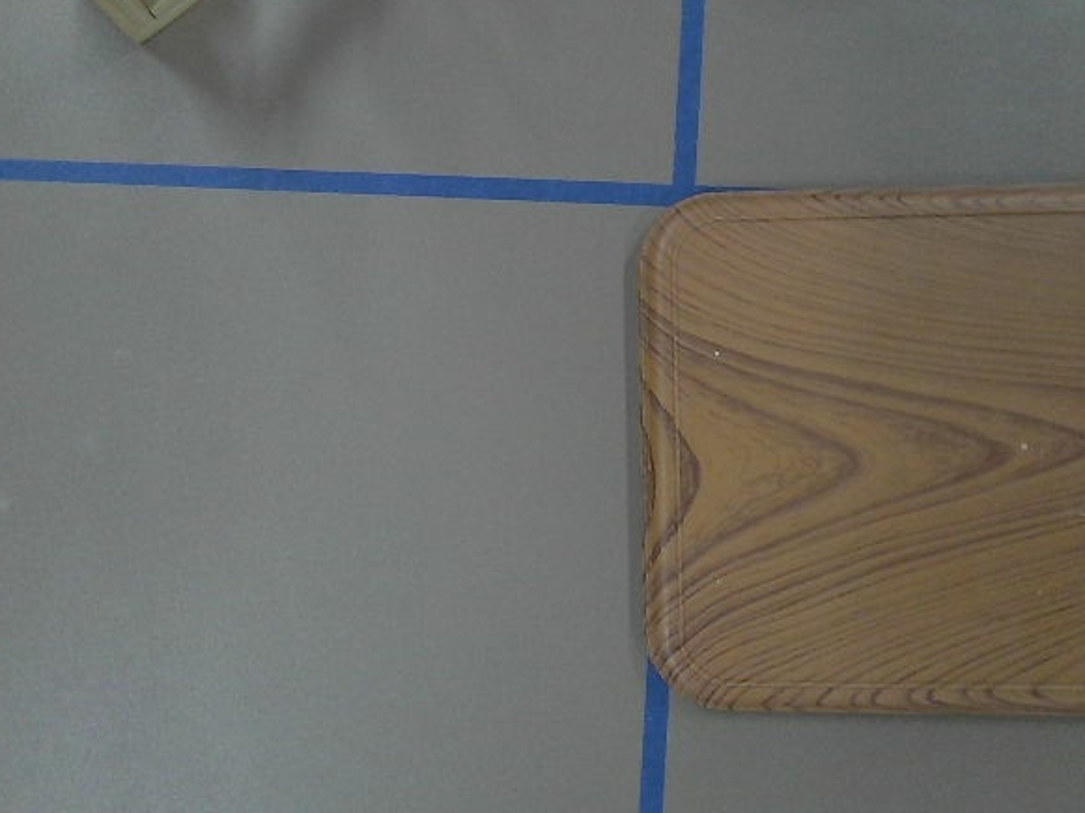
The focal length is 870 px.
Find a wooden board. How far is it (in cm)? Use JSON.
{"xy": [863, 359], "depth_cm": 35.8}
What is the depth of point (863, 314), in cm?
35.9
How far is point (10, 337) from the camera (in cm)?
40.5
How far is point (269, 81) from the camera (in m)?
0.401
